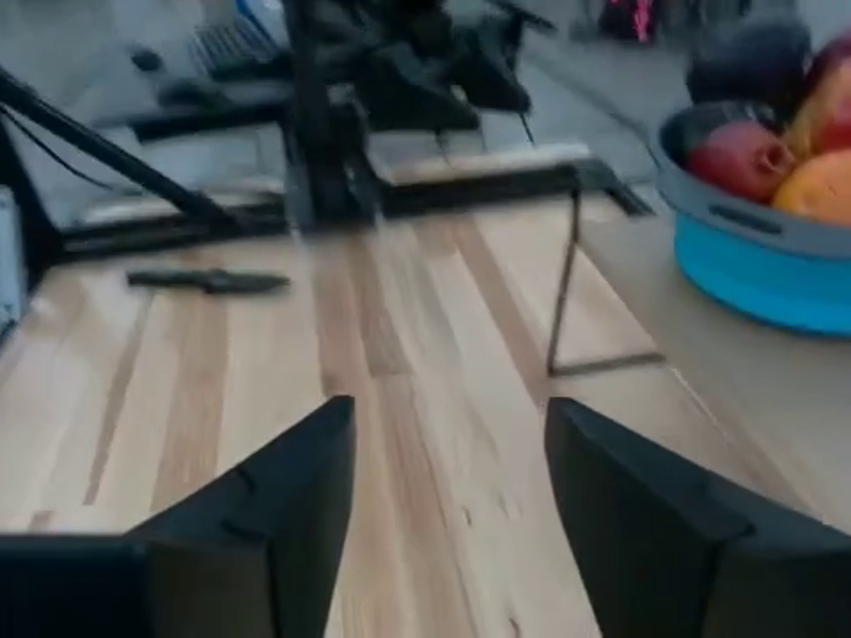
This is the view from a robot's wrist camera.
To grasp the large red fruit at x=741, y=160, the gripper must open about 1.6in.
